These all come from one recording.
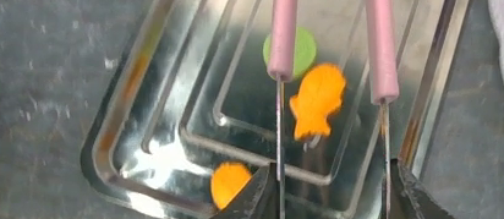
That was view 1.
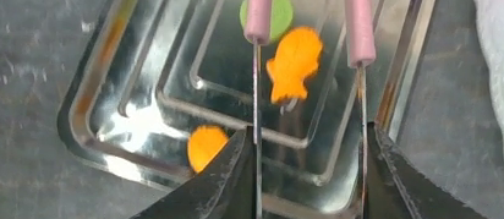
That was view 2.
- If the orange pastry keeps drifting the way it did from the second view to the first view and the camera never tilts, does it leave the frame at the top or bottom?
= bottom
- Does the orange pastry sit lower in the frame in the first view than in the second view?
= yes
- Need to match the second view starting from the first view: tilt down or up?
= down
